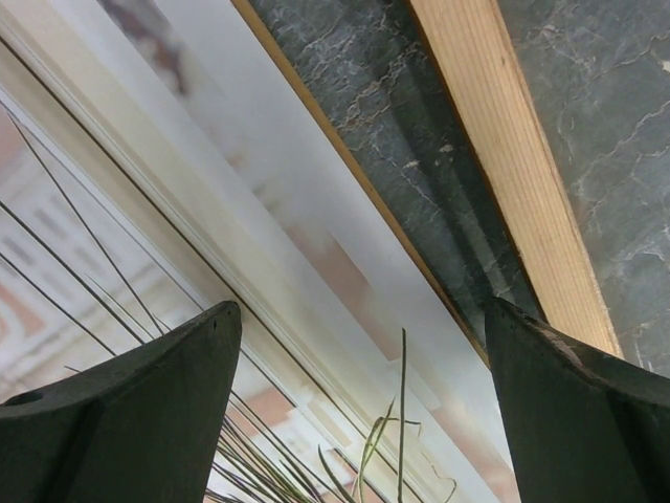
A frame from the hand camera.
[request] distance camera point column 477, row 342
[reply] 15.5 centimeters
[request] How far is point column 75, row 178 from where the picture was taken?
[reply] 14.3 centimeters
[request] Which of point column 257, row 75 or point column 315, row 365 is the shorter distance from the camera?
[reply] point column 257, row 75
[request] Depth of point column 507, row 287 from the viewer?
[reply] 14.5 centimeters
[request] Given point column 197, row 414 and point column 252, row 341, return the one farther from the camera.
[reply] point column 252, row 341
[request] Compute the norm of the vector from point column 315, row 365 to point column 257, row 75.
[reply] 9.8 centimeters
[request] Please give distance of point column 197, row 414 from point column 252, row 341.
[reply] 5.1 centimeters
